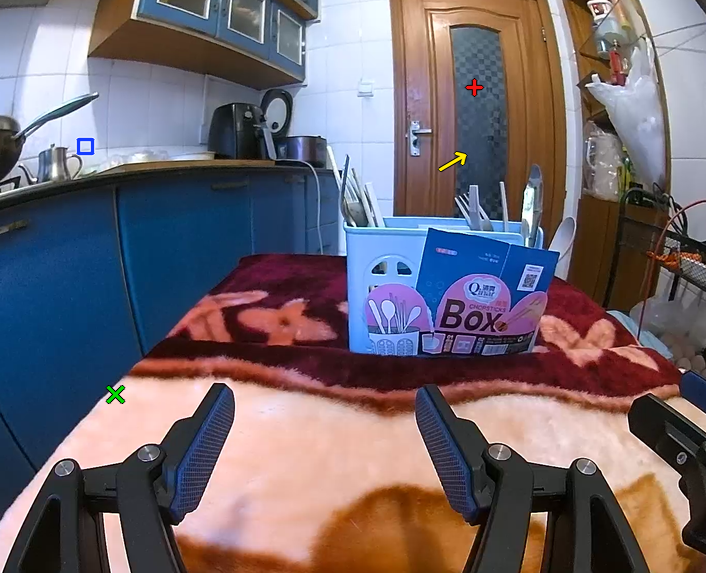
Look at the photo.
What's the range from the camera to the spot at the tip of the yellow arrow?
It's 1.367 m away.
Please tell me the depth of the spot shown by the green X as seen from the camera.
Its depth is about 0.183 m.
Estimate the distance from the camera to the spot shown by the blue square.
It's roughly 0.717 m from the lens.
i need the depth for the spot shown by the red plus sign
I'd say 1.238 m.
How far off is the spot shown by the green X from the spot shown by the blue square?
Looks like 1.063 m.
